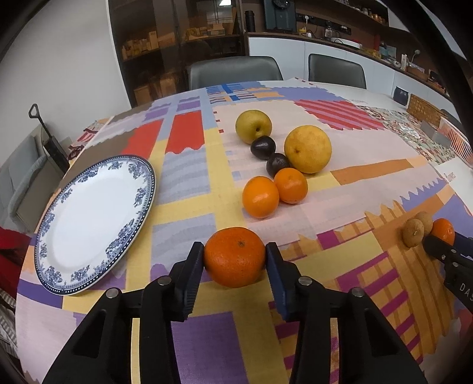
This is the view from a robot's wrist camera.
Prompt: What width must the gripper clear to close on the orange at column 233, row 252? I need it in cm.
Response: Close to 3.6 cm.

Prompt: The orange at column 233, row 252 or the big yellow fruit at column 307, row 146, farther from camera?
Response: The big yellow fruit, by depth.

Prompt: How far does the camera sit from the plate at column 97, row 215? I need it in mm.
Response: Approximately 167 mm.

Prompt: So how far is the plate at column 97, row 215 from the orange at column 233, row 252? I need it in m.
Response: Roughly 0.174 m in a straight line.

